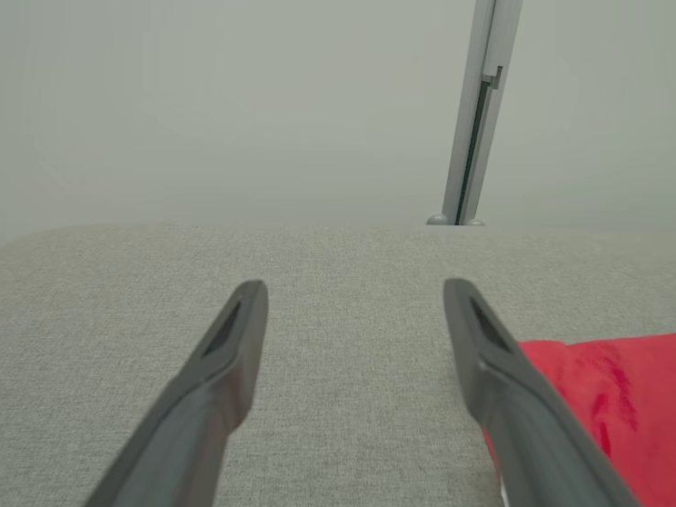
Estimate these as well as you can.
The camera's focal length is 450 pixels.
Range to the surface at 305,317 in cm? 32.7
How far from the camera would you say the surface at 457,448 is in cm? 23.1
how far is it the surface at 646,224 to the surface at 444,400
Use cm. 76.8
Which of these two is further from the camera: the surface at 45,497, the surface at 41,329? surface at 41,329
Let me know the depth of the surface at 444,400. Use cm. 25.8
Which is closest to the camera between the surface at 646,224 and the surface at 98,389? surface at 98,389
distance from the surface at 457,448 to the surface at 41,329 in cm? 29.1
What distance is there between the surface at 98,389 and the surface at 45,497 in cm? 6.7
